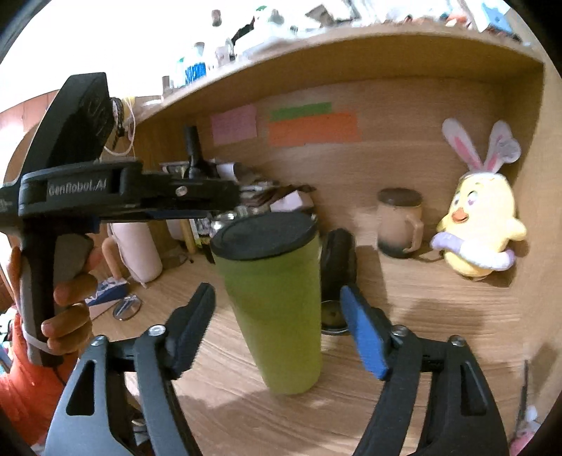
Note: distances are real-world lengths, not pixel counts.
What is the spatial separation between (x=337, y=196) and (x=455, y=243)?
28.1 cm

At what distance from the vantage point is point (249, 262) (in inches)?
4.06

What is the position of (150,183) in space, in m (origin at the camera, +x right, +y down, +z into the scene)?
(-0.058, -0.023, 0.085)

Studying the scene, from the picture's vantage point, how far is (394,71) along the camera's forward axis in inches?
9.76

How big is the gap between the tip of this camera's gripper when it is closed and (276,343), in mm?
38

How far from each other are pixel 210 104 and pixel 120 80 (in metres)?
0.42

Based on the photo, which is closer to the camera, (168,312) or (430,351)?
(430,351)

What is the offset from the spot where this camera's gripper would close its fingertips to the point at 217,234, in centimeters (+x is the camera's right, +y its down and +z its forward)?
(-3.7, -3.5, 0.0)

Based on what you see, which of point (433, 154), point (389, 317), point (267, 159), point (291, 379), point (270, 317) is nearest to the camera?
point (270, 317)

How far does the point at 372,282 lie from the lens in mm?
327

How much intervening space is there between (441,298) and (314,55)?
38.8 cm

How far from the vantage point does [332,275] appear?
0.888 ft

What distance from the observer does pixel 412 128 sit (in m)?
0.32

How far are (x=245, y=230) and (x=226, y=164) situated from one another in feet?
1.12

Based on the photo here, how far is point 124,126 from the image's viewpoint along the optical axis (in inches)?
14.13

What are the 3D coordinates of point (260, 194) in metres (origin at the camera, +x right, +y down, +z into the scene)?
(-0.034, -0.080, 0.444)

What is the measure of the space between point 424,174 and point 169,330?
0.46 metres

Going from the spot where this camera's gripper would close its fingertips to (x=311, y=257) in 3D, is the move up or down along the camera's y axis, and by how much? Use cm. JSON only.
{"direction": "up", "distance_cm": 2.3}

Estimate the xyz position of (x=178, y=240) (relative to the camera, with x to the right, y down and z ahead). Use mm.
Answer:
(-284, 23, 578)

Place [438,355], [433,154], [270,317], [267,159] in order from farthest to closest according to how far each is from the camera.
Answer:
[267,159] > [433,154] > [270,317] > [438,355]

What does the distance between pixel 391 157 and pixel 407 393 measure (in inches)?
16.90

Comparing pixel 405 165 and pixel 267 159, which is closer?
pixel 405 165

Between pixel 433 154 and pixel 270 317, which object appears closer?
pixel 270 317

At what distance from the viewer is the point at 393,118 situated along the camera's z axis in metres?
0.33

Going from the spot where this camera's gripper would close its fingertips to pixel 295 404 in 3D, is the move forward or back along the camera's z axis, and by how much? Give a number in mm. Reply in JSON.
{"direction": "forward", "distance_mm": 39}

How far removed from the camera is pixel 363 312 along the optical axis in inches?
3.49

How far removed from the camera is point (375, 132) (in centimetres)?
36.6
